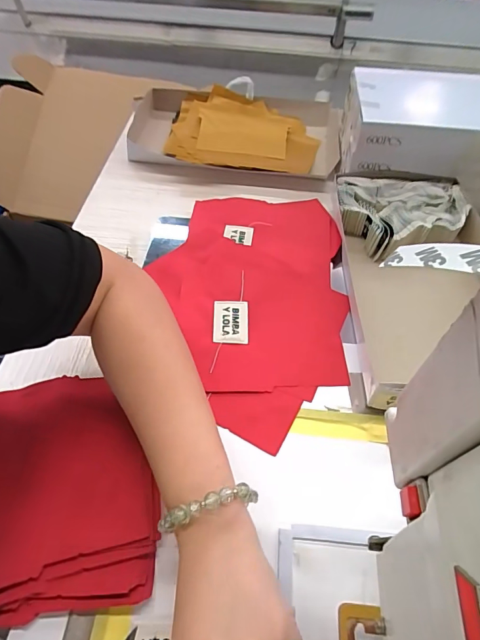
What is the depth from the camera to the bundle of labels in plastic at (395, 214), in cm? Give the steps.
Edge pixels: (339, 206), (469, 213)
Real size across the view ≈ 16.3 cm
Apparent size = √((469 - 339)² + (213 - 206)²) = 130 px
Focal length ≈ 390 px
Distance from the camera = focal length · real size / apparent size = 390 · 16.3 / 130 = 48.9 cm
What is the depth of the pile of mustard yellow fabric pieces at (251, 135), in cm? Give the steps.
Edge pixels: (176, 115), (315, 161)
Real size across the view ≈ 23.5 cm
Apparent size = √((315 - 176)² + (161 - 115)²) = 146 px
Distance from the camera = focal length · real size / apparent size = 390 · 23.5 / 146 = 62.8 cm
